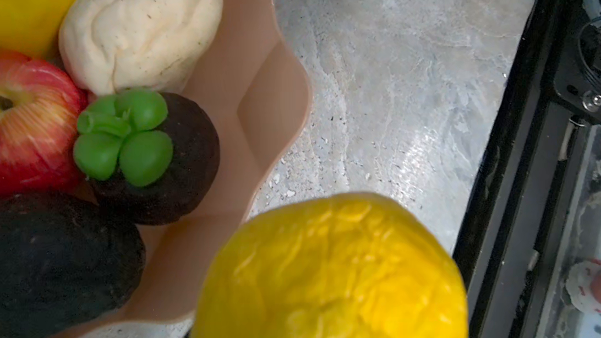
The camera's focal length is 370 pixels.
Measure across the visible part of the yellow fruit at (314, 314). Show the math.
Physical size ≈ 4.7 cm
Edge pixels: (195, 314), (466, 314)
Size in the image = 466 - 195 = 271 px
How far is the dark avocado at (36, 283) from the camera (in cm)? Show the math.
Physical size ≈ 5.2 cm
Edge pixels: (4, 198), (56, 332)
Size in the image = √((56 - 4)² + (332 - 198)²) = 144 px
Depth = focal length × physical size / size in the image = 370 × 5.2 / 144 = 13.4 cm
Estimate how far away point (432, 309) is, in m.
0.061
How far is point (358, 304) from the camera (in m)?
0.057
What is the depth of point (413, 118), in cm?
27.0
